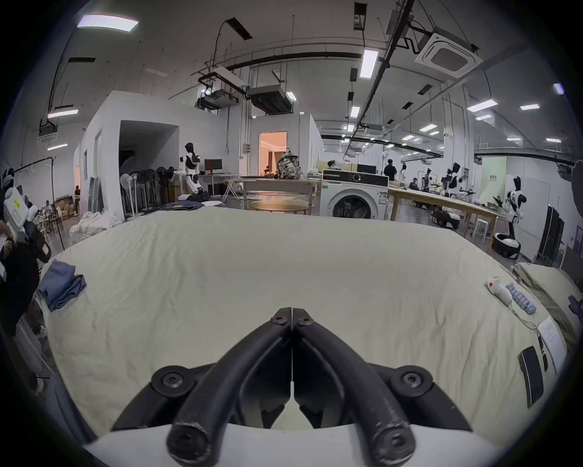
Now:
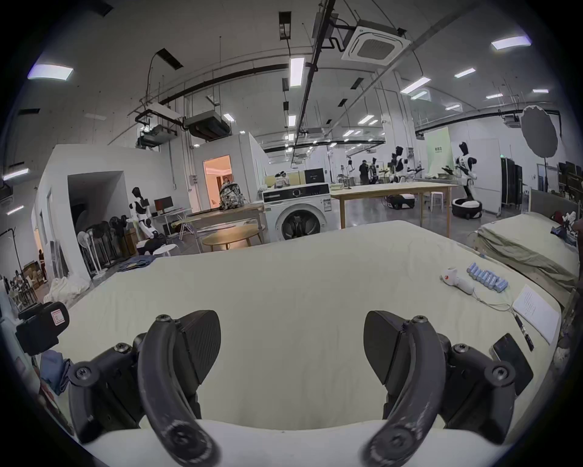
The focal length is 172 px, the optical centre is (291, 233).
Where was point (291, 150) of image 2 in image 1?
[347, 141]
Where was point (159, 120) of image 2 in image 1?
[223, 84]
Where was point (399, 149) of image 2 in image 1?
[456, 166]
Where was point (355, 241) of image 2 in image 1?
[410, 234]
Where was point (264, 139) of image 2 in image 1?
[323, 124]
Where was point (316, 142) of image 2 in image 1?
[374, 139]
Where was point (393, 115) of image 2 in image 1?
[455, 130]
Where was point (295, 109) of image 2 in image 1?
[360, 101]
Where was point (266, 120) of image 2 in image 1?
[329, 106]
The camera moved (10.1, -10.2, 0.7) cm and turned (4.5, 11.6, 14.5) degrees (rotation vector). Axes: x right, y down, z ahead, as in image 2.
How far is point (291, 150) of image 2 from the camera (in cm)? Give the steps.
Same point in image 1: (347, 141)
Lens distortion: too large to triangulate
Depth: about 786.4 cm
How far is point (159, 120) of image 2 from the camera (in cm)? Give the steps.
Same point in image 1: (223, 84)
Lens distortion: too large to triangulate
Depth: about 368.8 cm
